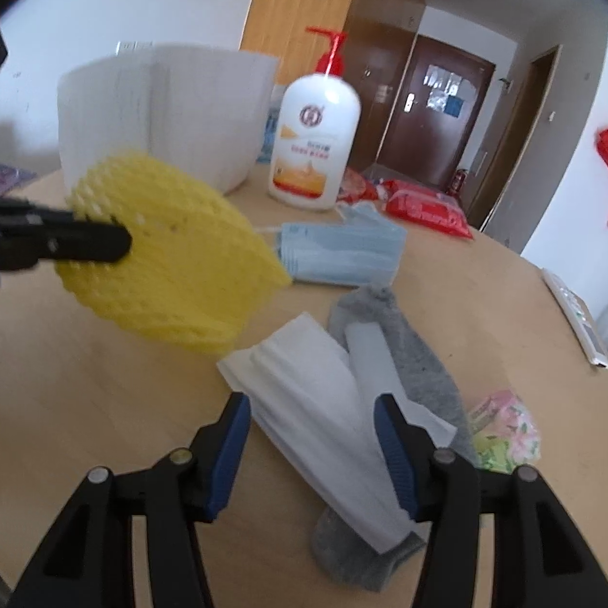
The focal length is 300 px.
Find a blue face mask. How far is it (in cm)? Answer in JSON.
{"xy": [357, 252], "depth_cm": 21.1}
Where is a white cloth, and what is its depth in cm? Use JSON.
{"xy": [296, 377], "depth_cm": 13.8}
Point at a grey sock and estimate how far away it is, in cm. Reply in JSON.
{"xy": [347, 557], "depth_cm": 9.2}
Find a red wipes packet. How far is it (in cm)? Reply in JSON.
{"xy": [411, 202], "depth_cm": 33.2}
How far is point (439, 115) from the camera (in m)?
2.794
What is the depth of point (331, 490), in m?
0.106
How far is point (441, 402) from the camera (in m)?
0.143
